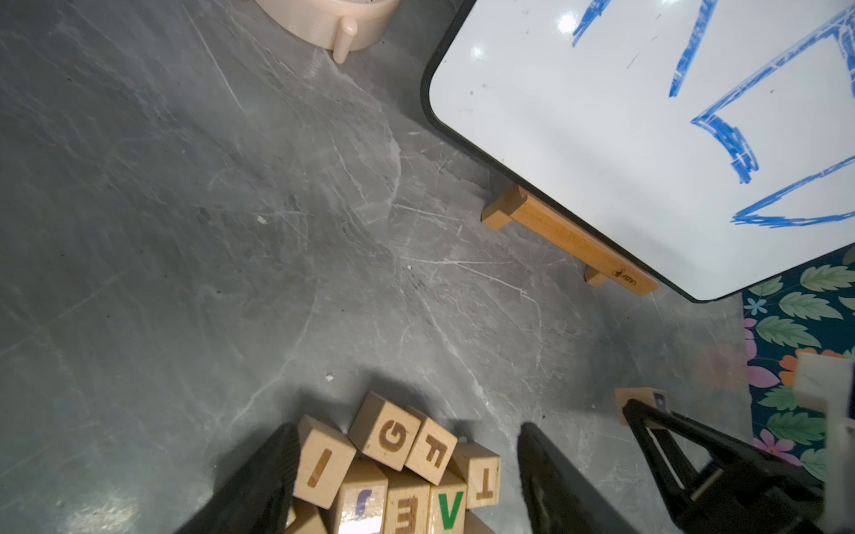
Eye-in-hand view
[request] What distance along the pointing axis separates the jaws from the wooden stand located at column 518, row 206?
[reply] 0.159 metres from the fingertips.
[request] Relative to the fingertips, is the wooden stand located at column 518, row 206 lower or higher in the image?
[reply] The wooden stand located at column 518, row 206 is higher in the image.
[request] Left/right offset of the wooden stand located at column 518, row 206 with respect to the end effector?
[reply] Estimate: 0.079 metres to the right.
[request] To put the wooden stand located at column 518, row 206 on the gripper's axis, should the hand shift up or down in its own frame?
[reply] It's up in the gripper's frame.
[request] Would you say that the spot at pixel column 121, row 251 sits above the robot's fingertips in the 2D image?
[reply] Yes.
